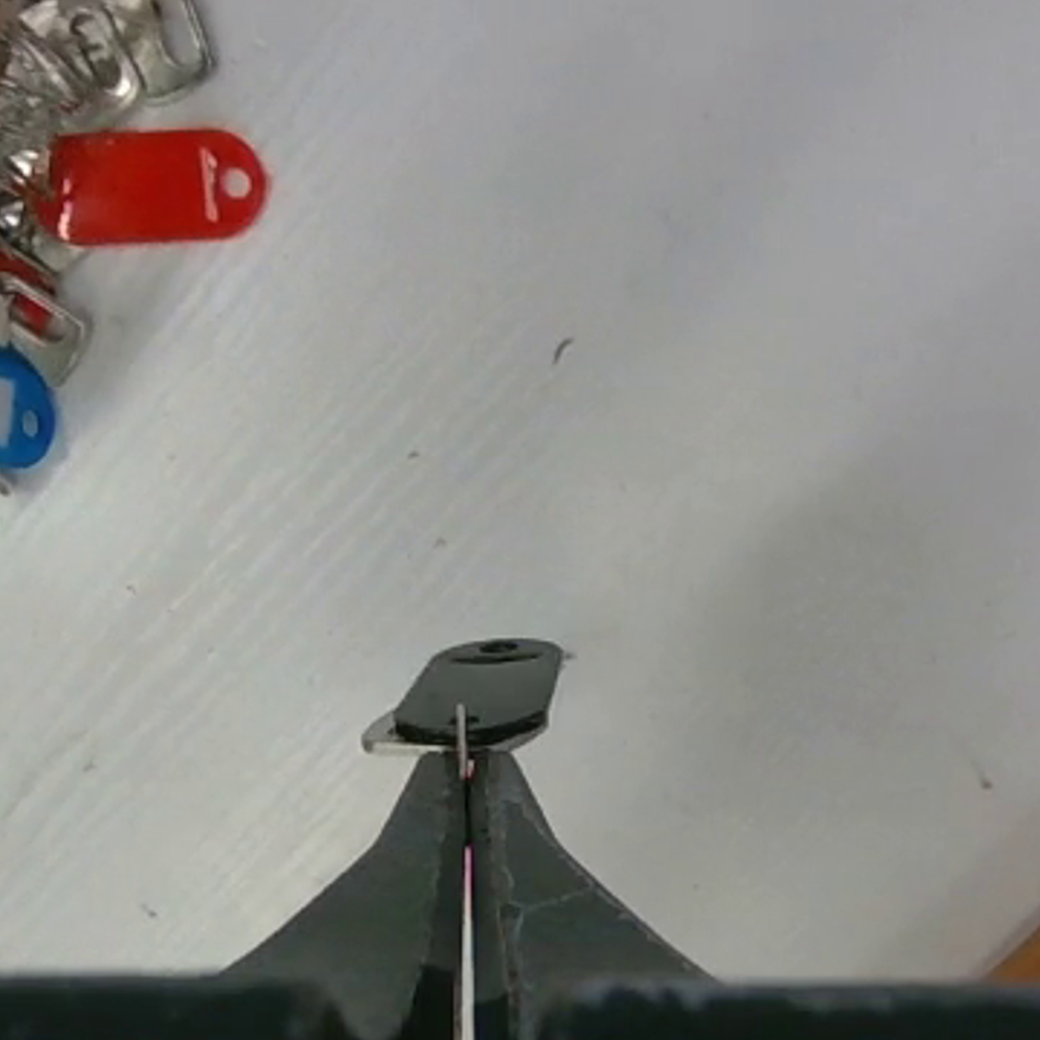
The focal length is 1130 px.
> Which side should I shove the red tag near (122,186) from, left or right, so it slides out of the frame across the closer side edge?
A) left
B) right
B) right
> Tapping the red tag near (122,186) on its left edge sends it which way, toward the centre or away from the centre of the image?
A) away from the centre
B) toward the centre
B) toward the centre
